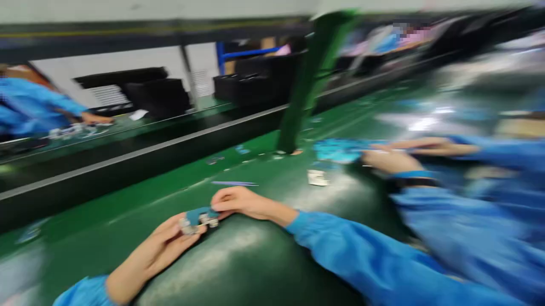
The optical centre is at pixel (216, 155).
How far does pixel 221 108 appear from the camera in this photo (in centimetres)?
106.1

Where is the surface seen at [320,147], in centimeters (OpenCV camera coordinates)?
(38.1, -3.7, 49.4)

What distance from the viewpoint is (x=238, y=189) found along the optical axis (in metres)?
0.30

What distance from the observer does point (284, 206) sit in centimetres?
27.7

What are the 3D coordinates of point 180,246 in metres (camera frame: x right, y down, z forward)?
(-0.067, 0.230, 0.257)

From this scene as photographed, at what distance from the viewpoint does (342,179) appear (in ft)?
1.24

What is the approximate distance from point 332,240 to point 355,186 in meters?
0.24

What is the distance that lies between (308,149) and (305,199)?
0.26 meters

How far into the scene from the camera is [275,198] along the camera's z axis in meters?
0.36

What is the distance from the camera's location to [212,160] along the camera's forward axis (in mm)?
489

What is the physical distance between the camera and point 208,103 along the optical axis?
115.3 centimetres

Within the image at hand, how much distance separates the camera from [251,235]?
0.29 m

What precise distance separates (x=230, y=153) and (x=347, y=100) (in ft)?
5.58

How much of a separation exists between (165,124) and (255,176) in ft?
2.40

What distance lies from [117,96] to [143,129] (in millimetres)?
1170

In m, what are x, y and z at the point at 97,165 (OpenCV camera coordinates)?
(-0.523, 0.061, 0.598)

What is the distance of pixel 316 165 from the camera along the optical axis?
1.392 feet
